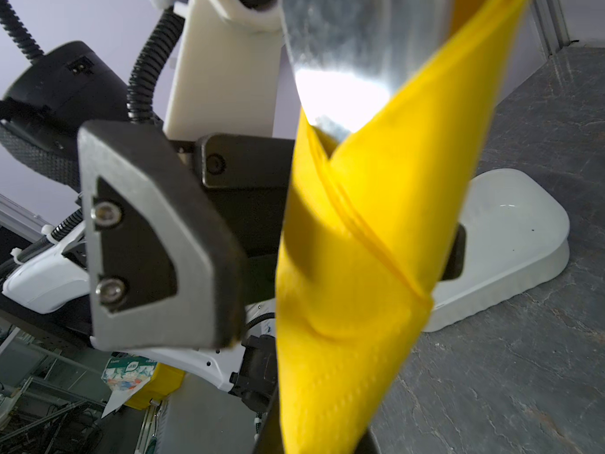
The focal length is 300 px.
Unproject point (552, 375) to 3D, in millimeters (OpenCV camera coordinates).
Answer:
(263, 146, 309)

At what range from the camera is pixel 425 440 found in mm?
358

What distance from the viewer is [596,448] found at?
0.262m

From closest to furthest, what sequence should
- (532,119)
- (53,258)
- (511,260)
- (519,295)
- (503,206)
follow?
1. (53,258)
2. (519,295)
3. (511,260)
4. (503,206)
5. (532,119)

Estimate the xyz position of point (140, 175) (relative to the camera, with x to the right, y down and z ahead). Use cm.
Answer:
(-3.8, -1.1, 7.1)

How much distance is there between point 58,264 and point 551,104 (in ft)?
2.399

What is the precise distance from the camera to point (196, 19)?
0.355 ft

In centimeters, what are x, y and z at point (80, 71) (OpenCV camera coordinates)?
(-11.4, -7.5, 15.5)

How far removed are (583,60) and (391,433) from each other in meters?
0.666

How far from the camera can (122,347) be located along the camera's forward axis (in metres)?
0.094

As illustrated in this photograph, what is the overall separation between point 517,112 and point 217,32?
63.4cm

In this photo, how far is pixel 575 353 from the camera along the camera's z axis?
0.306m

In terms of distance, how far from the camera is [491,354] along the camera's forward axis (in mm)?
359

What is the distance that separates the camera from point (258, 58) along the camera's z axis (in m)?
0.121

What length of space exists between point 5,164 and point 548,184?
3.054ft

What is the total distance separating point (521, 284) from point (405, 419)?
216mm

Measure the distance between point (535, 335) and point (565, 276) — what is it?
79mm

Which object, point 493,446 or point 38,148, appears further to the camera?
point 493,446

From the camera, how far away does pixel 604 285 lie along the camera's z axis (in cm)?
31.9

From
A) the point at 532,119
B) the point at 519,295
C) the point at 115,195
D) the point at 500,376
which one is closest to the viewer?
the point at 115,195

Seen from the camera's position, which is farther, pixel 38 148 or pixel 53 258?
pixel 53 258

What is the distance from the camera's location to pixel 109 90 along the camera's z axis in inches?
6.45

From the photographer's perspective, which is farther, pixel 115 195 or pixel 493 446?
pixel 493 446
